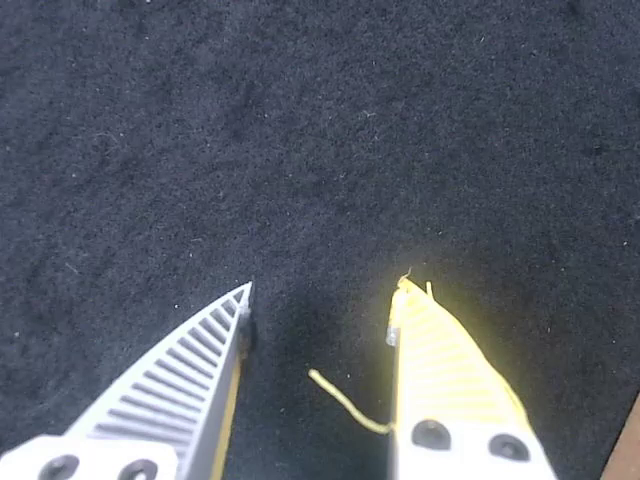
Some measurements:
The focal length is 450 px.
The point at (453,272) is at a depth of 16 cm.
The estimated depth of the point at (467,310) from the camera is 16 cm.
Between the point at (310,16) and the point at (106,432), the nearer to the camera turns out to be the point at (106,432).
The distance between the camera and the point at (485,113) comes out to 17 cm.
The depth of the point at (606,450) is 16 cm.
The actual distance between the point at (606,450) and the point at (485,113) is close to 13 cm.
